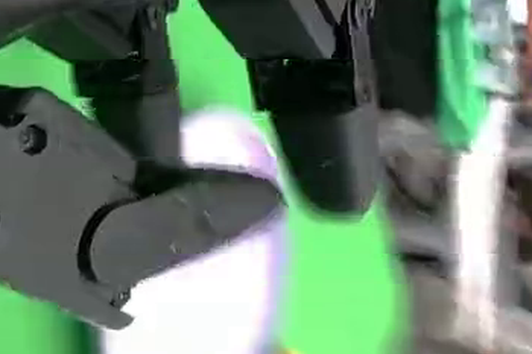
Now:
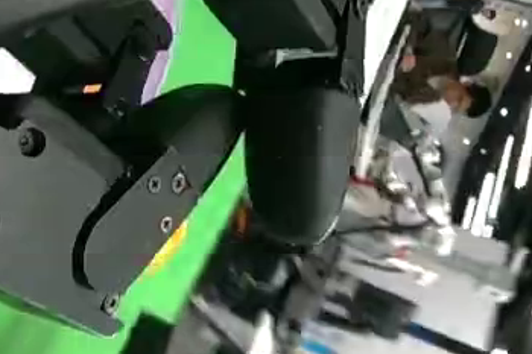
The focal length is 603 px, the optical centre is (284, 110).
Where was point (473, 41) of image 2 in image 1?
out of view
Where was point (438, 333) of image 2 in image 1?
out of view
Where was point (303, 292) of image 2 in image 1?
out of view
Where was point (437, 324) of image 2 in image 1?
out of view
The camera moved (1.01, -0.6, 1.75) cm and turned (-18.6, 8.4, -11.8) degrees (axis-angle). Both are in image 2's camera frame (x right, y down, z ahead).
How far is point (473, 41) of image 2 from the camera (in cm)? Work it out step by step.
Same point in image 1: out of view, so can't triangulate
Depth by eye ≈ 345.0 cm
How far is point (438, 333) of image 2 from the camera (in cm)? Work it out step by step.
Same point in image 1: out of view, so can't triangulate
Depth by eye ≈ 301.2 cm
